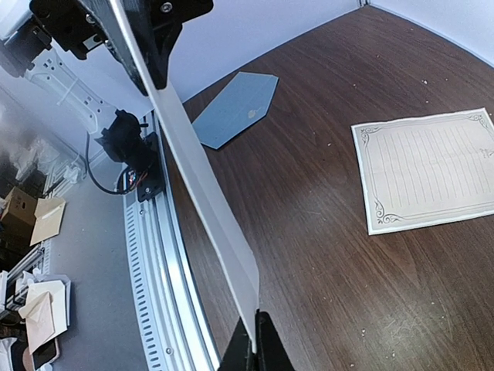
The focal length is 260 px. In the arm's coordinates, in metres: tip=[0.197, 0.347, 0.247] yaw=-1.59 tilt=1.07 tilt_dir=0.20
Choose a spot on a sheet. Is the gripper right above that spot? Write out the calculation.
Sheet: pixel (428, 166)
Going straight down, the gripper lands at: (327, 333)
Error right in the picture ≈ 0.182 m
Error up in the picture ≈ 0.193 m
Picture right, in the arm's axes = (cos(yaw), sin(yaw)) = (cos(-1.59), sin(-1.59)) = (-0.019, -1.000)
Picture up, in the arm's axes = (-sin(yaw), cos(yaw)) = (1.000, -0.019)
Move = error right × picture right + error up × picture up = 0.182 × (-0.019, -1.000) + 0.193 × (1.000, -0.019) = (0.190, -0.186) m
New position = tip + move = (0.197, 0.347) + (0.190, -0.186) = (0.387, 0.161) m
Distance to move = √(0.190² + (-0.186)²) = 0.266 m
Lined up (within 0.02 m)? 0.266 ≥ 0.02, so no
